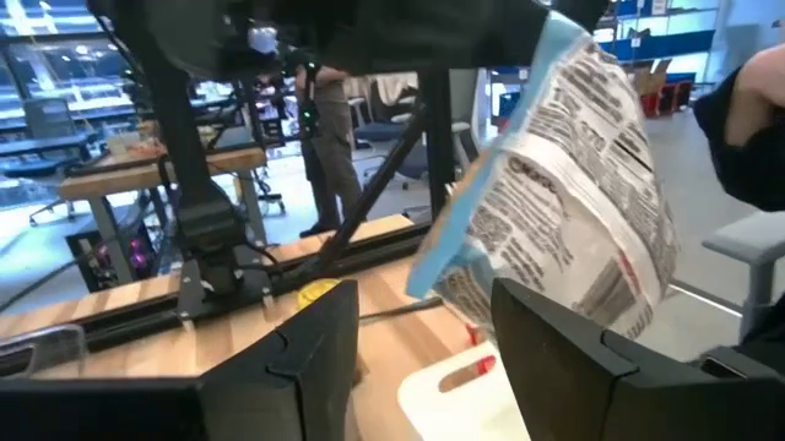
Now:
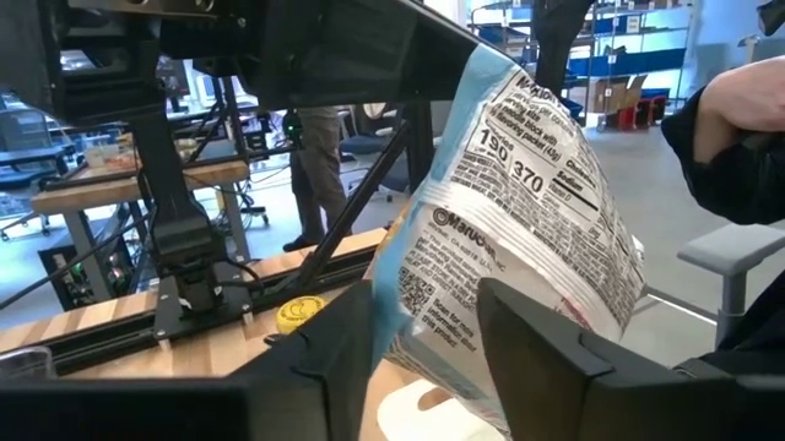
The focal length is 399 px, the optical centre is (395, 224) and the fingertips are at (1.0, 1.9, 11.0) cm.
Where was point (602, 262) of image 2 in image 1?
[654, 222]
